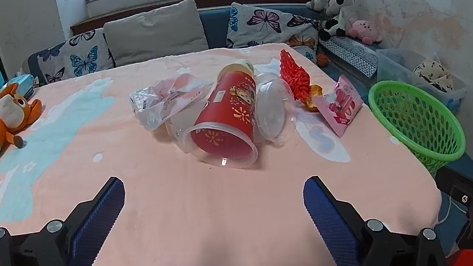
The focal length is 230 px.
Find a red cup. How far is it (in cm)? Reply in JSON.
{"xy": [230, 106], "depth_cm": 26.5}
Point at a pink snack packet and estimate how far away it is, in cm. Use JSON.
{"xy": [338, 106], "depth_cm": 33.4}
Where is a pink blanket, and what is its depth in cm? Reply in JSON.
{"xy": [203, 243], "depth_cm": 20.8}
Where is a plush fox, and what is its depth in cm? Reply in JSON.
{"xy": [20, 116], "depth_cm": 42.9}
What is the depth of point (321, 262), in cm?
16.9
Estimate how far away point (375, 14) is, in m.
1.02
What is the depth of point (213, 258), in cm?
19.3
